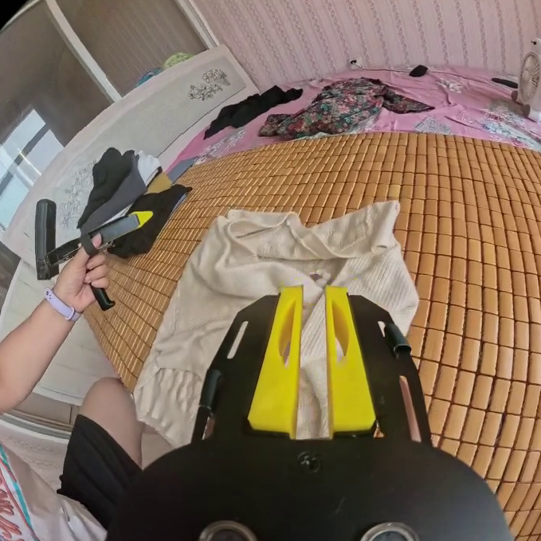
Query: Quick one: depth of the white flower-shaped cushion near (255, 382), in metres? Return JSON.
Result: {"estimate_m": null}
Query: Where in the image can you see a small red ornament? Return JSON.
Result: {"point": null}
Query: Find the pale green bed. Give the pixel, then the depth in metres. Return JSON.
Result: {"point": null, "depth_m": null}
Query: Next, the distance between the surface at (494, 274) and the surface at (128, 358). Answer in metres. Return JSON.
Result: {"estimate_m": 0.724}
Query: Find a beige sweater. Give the pixel, then the depth in metres. Return JSON.
Result: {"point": [262, 280], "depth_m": 0.370}
Query: Which of these is closer to the viewer: the surface at (481, 384) or the surface at (268, 452)? Return JSON.
Result: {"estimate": "surface at (268, 452)"}
